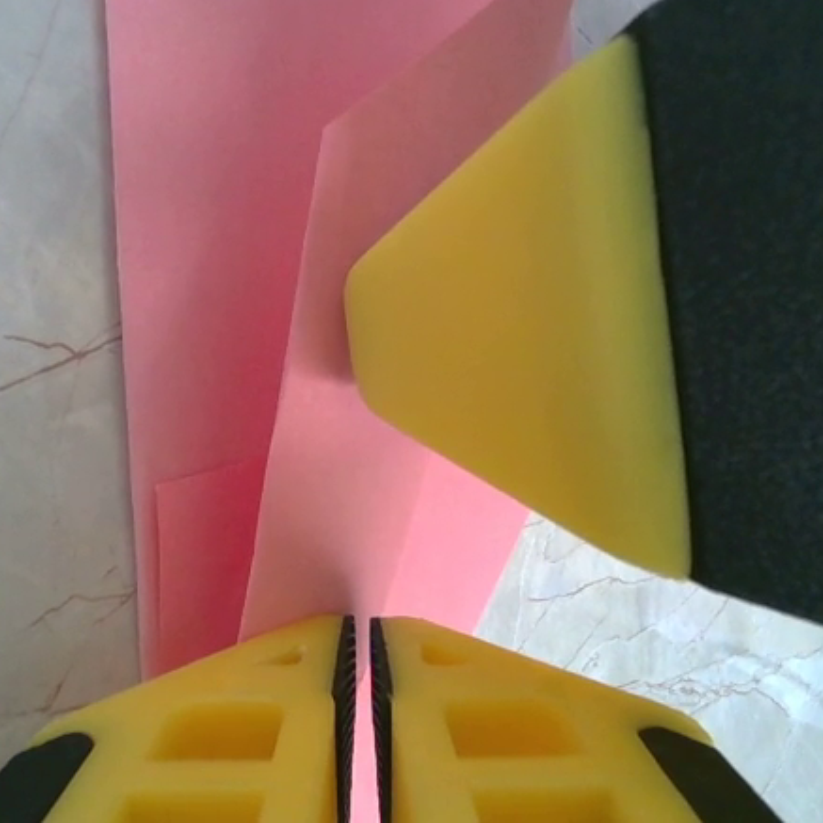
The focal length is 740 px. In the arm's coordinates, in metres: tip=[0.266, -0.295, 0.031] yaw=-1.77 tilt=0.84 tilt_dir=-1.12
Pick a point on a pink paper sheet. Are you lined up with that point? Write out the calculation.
Pink paper sheet: at (251, 27)
Where the gripper would land, going straight down: (295, 626)
Offset right in the picture ≈ -0.008 m
Offset up in the picture ≈ 0.081 m
Picture right, in the arm's axes = (cos(yaw), sin(yaw)) = (cos(-1.77), sin(-1.77)) = (-0.198, -0.980)
Picture up, in the arm's axes = (-sin(yaw), cos(yaw)) = (0.980, -0.198)
Move = offset right × picture right + offset up × picture up = -0.008 × (-0.198, -0.980) + 0.081 × (0.980, -0.198) = (0.081, -0.008) m
Goal = tip + move = (0.266, -0.295) + (0.081, -0.008) = (0.347, -0.303) m
Length of the move = √(0.081² + (-0.008)²) = 0.081 m
Lined up (within 0.02 m)? 0.081 ≥ 0.02, so no
